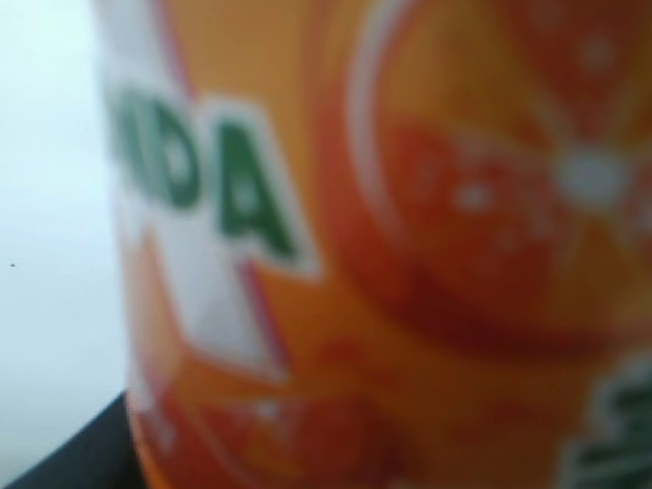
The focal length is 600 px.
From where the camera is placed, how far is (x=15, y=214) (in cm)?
25.9

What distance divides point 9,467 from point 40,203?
13.0cm

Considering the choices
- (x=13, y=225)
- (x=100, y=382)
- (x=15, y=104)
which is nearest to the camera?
(x=100, y=382)

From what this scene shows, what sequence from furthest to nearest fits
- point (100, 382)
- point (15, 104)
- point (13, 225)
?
1. point (15, 104)
2. point (13, 225)
3. point (100, 382)

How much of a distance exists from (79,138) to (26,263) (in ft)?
0.324

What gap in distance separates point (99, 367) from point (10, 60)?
262 mm

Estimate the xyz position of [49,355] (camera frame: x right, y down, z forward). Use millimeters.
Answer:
(-94, 38, 204)

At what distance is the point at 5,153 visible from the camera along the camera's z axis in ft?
0.964

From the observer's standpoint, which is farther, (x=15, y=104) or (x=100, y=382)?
(x=15, y=104)

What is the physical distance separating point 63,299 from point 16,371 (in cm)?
3.4

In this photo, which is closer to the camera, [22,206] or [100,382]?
[100,382]

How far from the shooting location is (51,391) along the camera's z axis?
0.193 metres

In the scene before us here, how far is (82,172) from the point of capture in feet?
0.945

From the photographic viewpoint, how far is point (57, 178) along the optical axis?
28.2 centimetres

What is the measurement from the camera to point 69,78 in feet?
1.182

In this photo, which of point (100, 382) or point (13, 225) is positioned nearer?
point (100, 382)

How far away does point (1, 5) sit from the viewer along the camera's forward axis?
1.435 ft

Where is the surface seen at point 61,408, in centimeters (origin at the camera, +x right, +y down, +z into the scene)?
(-8.3, 5.1, 18.9)

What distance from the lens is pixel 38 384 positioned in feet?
0.638

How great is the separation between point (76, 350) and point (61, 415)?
0.026 m

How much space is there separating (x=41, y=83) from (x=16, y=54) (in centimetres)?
4.7

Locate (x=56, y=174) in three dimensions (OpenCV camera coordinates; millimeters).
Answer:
(-129, -34, 284)

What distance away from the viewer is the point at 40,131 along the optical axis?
31.2 cm
